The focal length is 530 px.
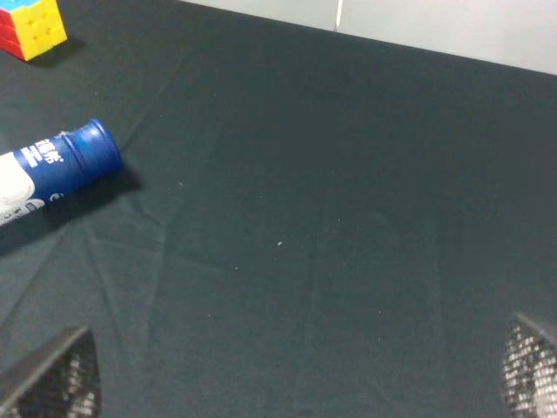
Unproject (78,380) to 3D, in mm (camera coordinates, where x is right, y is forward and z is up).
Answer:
(-40, 107, -34)

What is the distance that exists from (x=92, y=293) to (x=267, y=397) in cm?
15.6

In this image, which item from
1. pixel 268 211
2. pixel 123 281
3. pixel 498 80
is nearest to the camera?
pixel 123 281

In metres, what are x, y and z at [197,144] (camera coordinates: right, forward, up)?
(-0.081, 0.522, 0.064)

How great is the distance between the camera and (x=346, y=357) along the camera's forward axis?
388mm

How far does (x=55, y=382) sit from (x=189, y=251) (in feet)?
1.129

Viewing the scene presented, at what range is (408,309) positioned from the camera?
0.416 metres

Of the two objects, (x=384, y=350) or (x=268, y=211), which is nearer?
(x=384, y=350)

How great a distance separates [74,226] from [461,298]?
1.062 ft

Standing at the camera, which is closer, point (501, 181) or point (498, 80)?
point (501, 181)

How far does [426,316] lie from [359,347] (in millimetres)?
60

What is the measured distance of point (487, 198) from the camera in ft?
1.626

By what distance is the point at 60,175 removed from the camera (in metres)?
0.442

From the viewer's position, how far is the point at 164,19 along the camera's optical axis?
0.662m

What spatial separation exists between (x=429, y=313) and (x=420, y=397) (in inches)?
2.66

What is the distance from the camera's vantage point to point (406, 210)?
482 mm

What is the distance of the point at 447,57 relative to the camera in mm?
641

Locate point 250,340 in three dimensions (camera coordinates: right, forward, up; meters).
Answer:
(-0.022, 0.393, -0.096)

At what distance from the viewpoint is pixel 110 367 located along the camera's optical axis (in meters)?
0.374

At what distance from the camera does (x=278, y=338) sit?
395 millimetres

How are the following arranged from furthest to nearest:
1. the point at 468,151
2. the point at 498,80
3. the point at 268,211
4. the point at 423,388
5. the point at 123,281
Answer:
1. the point at 498,80
2. the point at 468,151
3. the point at 268,211
4. the point at 123,281
5. the point at 423,388

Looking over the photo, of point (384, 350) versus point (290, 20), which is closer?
point (384, 350)

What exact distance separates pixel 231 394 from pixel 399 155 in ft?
0.937
